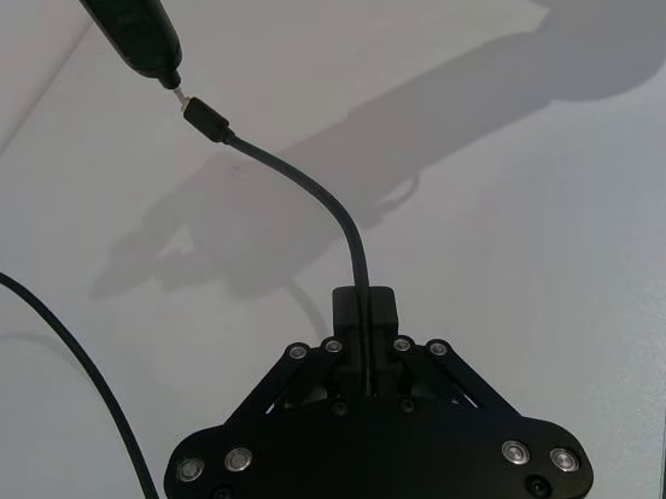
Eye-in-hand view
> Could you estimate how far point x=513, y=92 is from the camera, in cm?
The estimated depth of point x=513, y=92 from the camera is 30.8 centimetres.
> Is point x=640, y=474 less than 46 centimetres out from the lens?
Yes.
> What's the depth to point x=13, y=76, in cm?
The z-distance from the camera to point x=13, y=76 is 46.3 centimetres.
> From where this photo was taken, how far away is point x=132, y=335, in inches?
Seen from the camera, point x=132, y=335 lies at a depth of 11.9 inches.
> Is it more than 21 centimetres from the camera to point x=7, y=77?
Yes.
